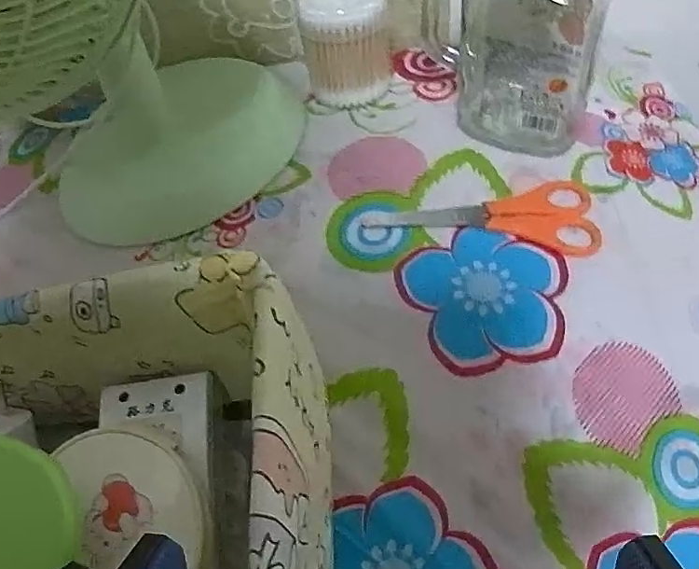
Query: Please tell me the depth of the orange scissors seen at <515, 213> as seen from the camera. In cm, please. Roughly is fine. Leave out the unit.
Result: 30
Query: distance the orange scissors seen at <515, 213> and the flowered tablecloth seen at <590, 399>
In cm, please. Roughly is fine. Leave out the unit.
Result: 11
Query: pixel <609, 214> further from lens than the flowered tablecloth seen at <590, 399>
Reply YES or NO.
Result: YES.
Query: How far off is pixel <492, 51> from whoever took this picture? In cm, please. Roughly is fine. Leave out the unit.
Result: 28
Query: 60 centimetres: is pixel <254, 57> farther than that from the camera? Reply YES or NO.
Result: NO.
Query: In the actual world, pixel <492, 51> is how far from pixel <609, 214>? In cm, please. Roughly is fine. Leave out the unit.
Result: 11
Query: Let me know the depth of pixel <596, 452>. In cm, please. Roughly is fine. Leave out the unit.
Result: 22
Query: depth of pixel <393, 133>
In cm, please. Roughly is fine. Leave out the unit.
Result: 35
